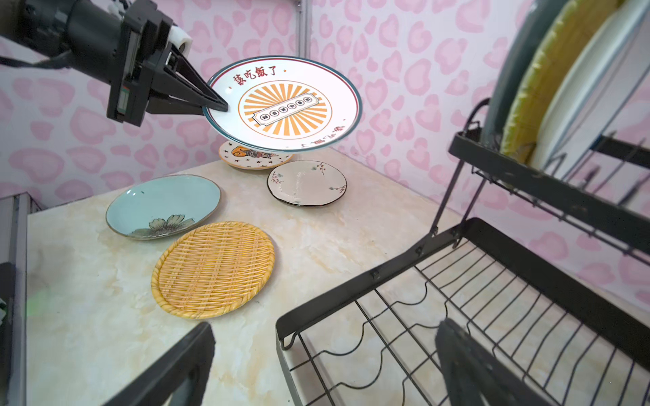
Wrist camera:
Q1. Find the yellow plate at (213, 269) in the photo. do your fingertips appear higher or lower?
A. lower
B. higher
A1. A. lower

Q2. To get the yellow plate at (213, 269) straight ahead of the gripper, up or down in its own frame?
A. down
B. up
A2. A. down

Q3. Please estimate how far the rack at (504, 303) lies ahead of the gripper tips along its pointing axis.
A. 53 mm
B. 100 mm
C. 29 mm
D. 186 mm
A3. D. 186 mm

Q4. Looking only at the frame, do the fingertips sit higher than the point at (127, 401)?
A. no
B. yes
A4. B. yes

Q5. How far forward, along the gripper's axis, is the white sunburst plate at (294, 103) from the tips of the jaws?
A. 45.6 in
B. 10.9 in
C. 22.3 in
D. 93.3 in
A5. B. 10.9 in

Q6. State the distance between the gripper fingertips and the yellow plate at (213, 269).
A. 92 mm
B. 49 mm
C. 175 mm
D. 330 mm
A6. D. 330 mm

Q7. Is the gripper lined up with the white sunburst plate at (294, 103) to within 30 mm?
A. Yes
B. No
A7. B. No

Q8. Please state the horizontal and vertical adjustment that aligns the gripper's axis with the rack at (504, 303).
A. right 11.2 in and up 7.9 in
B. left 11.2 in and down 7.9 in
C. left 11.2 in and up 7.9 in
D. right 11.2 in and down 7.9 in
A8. D. right 11.2 in and down 7.9 in

